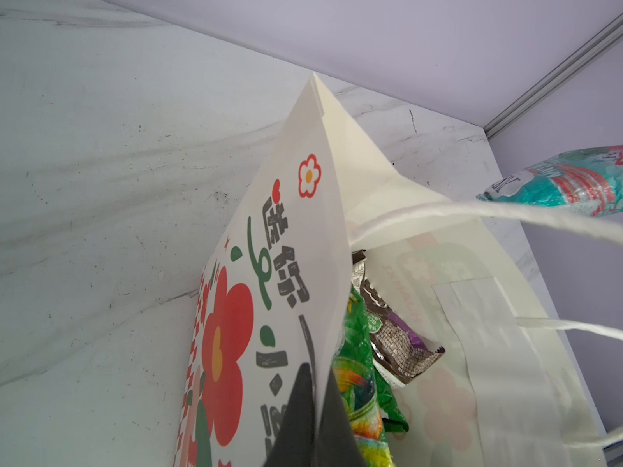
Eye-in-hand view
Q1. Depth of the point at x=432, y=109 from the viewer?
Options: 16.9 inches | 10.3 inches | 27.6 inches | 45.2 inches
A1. 27.6 inches

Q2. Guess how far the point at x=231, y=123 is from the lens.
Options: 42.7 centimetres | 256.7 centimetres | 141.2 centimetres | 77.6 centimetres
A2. 42.7 centimetres

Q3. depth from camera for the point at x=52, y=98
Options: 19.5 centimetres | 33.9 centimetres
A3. 33.9 centimetres

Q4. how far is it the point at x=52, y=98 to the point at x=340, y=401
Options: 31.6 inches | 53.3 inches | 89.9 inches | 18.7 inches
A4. 18.7 inches

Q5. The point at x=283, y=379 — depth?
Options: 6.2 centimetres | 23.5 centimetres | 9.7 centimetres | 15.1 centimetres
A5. 9.7 centimetres

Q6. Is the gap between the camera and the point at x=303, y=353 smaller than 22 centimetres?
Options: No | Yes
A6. Yes

